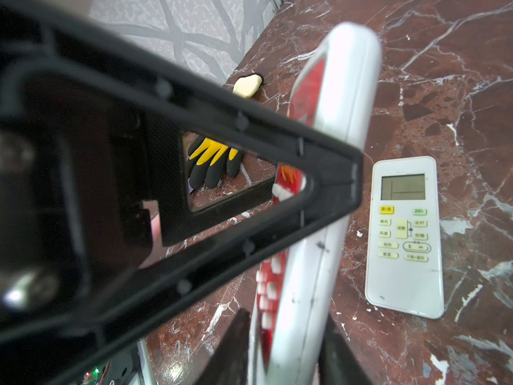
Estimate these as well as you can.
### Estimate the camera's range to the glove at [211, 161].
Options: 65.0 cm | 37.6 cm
37.6 cm

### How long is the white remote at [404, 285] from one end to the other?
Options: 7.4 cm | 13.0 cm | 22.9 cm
13.0 cm

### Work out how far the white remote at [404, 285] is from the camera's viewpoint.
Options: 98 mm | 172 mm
172 mm

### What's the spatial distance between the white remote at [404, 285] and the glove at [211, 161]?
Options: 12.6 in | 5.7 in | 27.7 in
12.6 in

